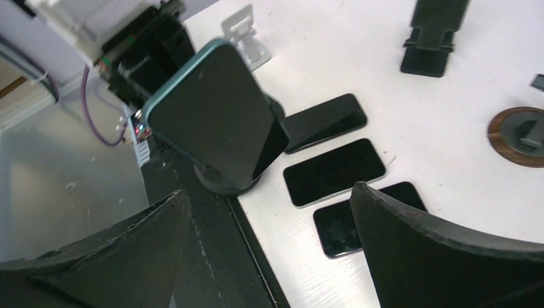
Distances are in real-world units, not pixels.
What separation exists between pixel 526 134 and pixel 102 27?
1.600 feet

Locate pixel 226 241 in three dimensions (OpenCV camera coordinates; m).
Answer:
(-0.070, 0.130, 0.422)

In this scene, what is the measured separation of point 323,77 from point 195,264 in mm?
393

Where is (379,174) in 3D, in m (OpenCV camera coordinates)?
(0.156, 0.027, 0.402)

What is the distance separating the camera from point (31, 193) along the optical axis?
58.7cm

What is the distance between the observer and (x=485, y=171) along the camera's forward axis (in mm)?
375

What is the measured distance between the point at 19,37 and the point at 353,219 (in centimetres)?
84.2

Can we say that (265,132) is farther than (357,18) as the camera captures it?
No

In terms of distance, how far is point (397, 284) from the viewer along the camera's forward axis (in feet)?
0.25

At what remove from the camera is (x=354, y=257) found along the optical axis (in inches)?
4.56

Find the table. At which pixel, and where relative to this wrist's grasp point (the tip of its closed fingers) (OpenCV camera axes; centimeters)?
(397, 122), offset (20.2, -7.2, 29.1)

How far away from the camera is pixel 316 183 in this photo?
424mm

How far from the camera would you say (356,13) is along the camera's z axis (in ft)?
1.89

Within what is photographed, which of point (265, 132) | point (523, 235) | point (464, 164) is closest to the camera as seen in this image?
point (265, 132)

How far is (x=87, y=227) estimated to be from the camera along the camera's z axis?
508 mm

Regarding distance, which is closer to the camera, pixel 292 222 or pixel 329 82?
pixel 292 222

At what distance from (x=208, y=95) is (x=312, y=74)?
0.38 m

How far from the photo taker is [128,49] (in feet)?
0.61
